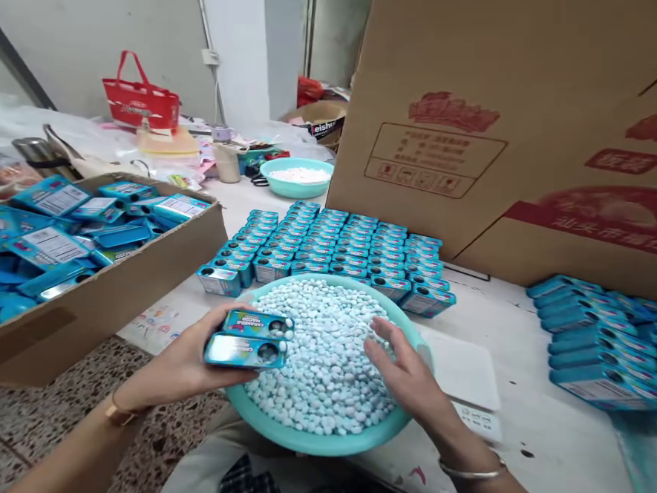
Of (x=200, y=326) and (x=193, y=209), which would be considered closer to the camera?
(x=200, y=326)

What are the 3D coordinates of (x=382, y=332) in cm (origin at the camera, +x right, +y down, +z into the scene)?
(7.6, 16.5, 35.3)

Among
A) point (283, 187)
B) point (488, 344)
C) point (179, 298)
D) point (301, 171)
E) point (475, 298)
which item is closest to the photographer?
point (179, 298)

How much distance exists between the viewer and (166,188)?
54.5 centimetres

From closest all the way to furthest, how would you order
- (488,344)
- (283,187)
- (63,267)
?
(63,267) < (488,344) < (283,187)

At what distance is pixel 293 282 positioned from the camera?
0.446 m

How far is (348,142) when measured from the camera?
548mm

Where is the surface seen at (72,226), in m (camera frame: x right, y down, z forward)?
(-0.549, -0.056, 0.434)

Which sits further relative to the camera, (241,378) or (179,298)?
(179,298)

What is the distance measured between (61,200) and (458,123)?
2.711ft

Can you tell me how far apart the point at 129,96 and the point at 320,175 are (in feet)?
2.678

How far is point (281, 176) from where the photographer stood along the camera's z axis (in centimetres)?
97.5

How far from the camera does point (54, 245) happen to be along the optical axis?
37.4 cm

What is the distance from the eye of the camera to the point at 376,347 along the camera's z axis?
304 millimetres

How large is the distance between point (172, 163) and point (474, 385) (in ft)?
3.970

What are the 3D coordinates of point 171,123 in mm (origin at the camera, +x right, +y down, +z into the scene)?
(-682, -707, 914)

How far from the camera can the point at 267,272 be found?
0.502 metres

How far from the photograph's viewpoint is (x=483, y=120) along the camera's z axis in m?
0.432

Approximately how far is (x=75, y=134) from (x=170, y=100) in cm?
40.2

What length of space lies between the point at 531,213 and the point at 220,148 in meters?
0.942

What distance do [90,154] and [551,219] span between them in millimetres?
1280

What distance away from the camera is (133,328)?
0.420m

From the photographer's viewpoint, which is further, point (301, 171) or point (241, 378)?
point (301, 171)
